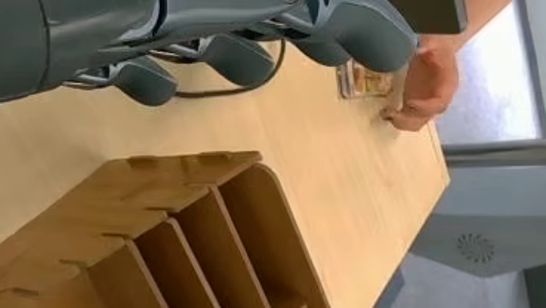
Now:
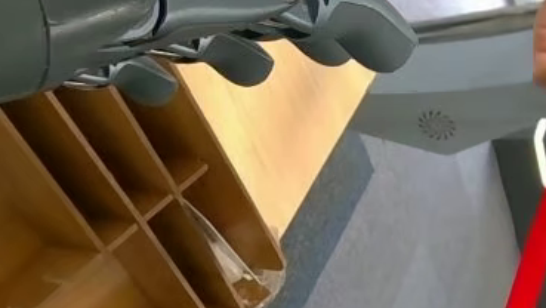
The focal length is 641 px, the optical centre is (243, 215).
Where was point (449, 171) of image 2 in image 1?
[478, 291]
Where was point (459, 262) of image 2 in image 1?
out of view
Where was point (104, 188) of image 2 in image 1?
out of view
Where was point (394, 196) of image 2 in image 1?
out of view
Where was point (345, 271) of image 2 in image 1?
out of view
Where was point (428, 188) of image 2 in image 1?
[455, 304]
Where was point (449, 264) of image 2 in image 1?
out of view
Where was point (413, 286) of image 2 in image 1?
out of view
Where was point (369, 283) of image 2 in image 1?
out of view
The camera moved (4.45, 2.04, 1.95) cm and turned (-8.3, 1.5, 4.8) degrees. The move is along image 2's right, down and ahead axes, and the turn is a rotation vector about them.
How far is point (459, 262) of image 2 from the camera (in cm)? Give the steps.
In image 1: out of view, so can't triangulate
Estimated depth ≈ 260.6 cm
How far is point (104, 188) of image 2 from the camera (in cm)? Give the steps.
In image 1: out of view, so can't triangulate
Estimated depth ≈ 29.7 cm
